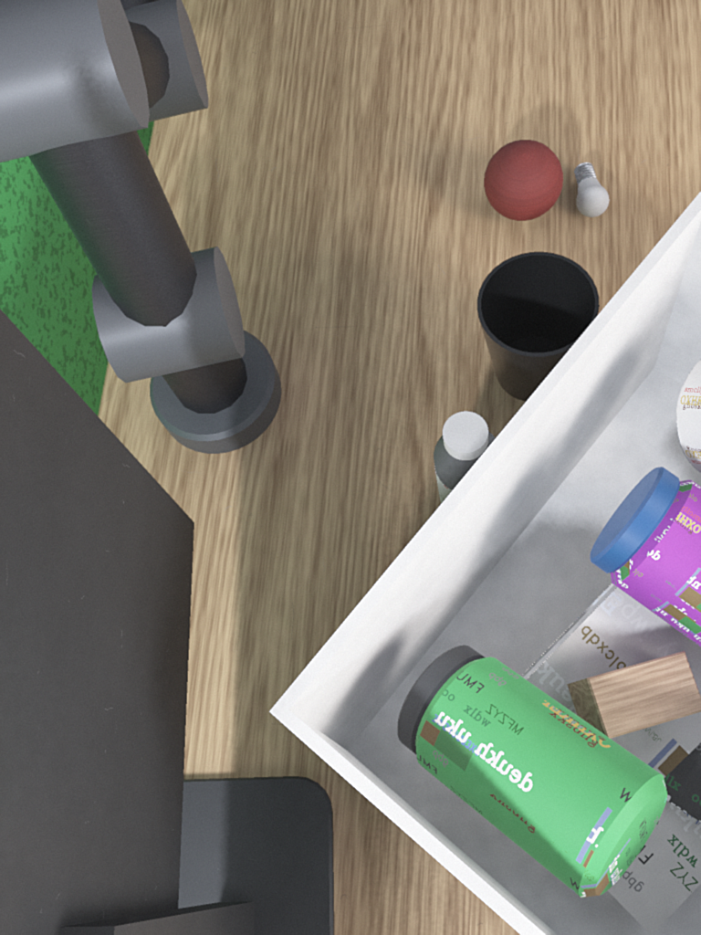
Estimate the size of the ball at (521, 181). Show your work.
Actual size ~ 6.5 cm
Endpoints: (494, 209), (552, 151)
Size in the image = sqrt((552 - 494)**2 + (209 - 151)**2) = 82 px
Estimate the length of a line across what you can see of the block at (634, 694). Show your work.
Actual size ~ 3.6 cm
Endpoints: (627, 667), (644, 727)
Size in the image = sqrt((644 - 627)**2 + (727 - 667)**2) = 62 px
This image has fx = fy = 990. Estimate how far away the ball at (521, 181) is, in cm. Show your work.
Depth = focal length * actual size / size in the image = 990 * 6.5 / 82 = 78.5 cm
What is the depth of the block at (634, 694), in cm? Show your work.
Depth = focal length * actual size / size in the image = 990 * 3.6 / 62 = 57.5 cm
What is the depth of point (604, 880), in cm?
51.8
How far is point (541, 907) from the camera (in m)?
0.66
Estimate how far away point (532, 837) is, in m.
0.52
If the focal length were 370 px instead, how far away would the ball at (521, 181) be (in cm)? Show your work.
Depth = focal length * actual size / size in the image = 370 * 6.5 / 82 = 29.3 cm
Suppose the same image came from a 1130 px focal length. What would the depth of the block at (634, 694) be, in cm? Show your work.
Depth = focal length * actual size / size in the image = 1130 * 3.6 / 62 = 65.6 cm
